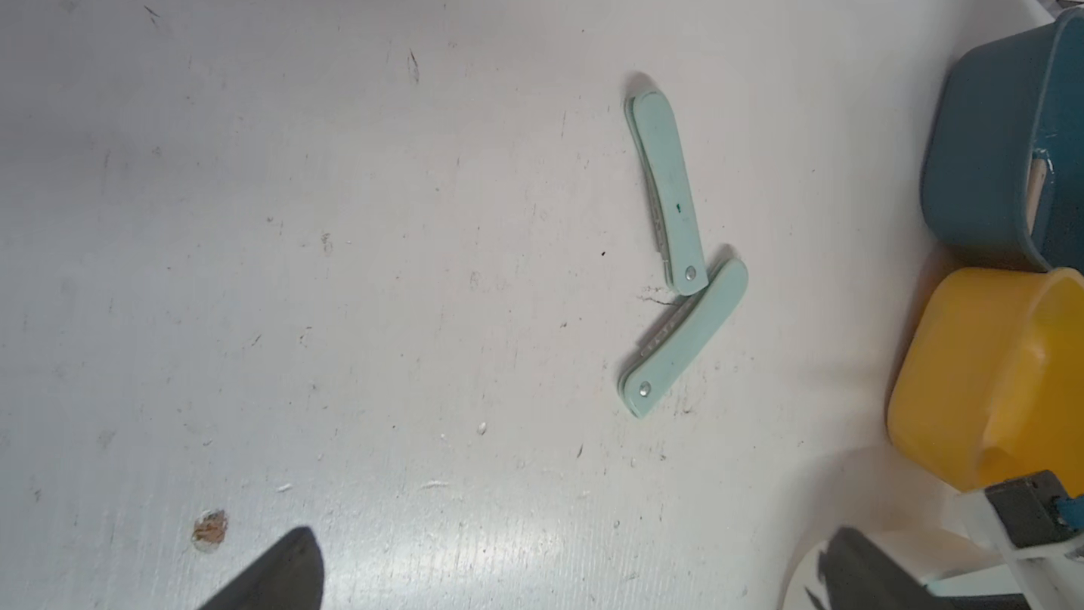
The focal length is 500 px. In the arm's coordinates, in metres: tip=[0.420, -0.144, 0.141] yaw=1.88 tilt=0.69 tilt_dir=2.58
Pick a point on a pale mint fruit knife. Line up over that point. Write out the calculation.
Pale mint fruit knife: pixel (651, 116)
Spot straight below the gripper: (387, 381)
Gap right in the image ≈ 0.122 m
Gap up in the image ≈ 0.106 m
Image right, in the arm's axes = (cos(yaw), sin(yaw)) = (cos(1.88), sin(1.88)) = (-0.304, 0.953)
Image up, in the arm's axes = (-sin(yaw), cos(yaw)) = (-0.953, -0.304)
Move = gap right * image right + gap up * image up = 0.122 * (-0.304, 0.953) + 0.106 * (-0.953, -0.304) = (-0.138, 0.084) m
New position = tip + move = (0.420, -0.144) + (-0.138, 0.084) = (0.282, -0.060) m
Distance to move = sqrt((-0.138)^2 + 0.084^2) = 0.162 m
Lined up before the move (within 0.02 m)? 0.162 >= 0.02, so no
